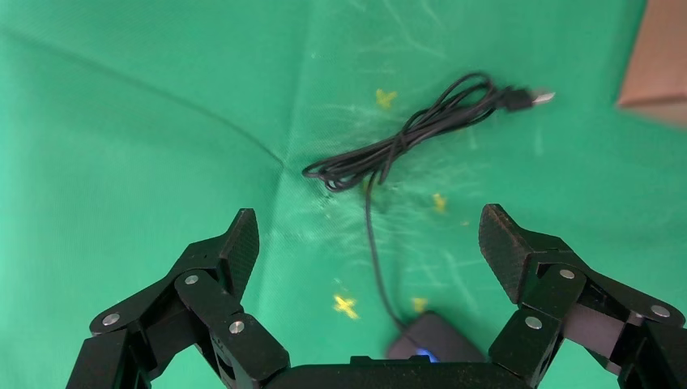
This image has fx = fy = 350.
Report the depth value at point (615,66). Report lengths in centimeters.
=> 26.8 cm
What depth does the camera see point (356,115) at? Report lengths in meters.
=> 0.225 m
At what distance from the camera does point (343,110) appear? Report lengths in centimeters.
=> 22.3 cm
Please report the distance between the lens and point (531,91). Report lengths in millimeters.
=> 252 mm
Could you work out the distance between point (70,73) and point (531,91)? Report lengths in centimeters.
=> 28.9 cm
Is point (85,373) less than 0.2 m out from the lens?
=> yep
